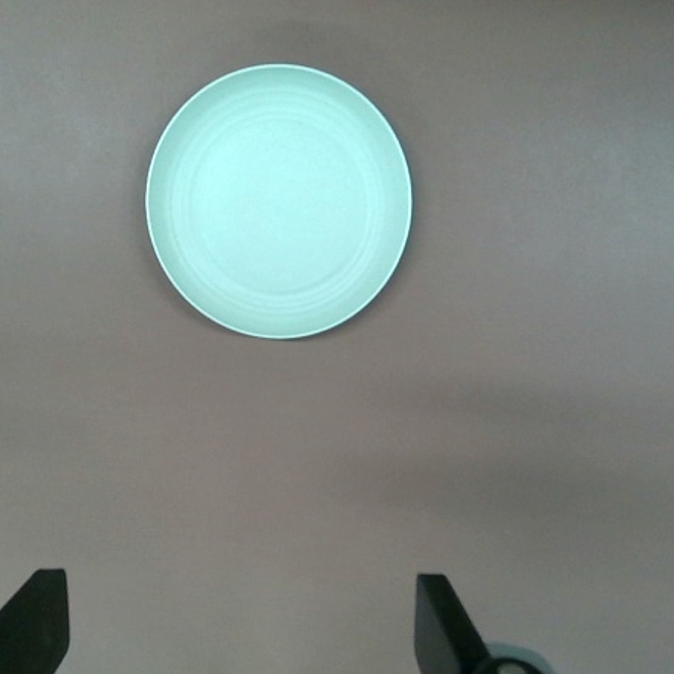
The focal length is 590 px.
Prompt: Looking at the wrist camera feed, what's the up/down separation between the mint plate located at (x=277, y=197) and the gripper's pointing line? Measure in cm.
Response: That's 16.8 centimeters up, gripper frame.

Prompt: Please estimate how far the mint plate lies ahead of the gripper tips along its pointing axis. Measure in cm.
Response: Close to 37.7 centimeters.

Prompt: How far left or right should I steer the arm to line up with the mint plate? Measure in cm.
Response: Roughly 0.6 centimeters right for the mint plate.

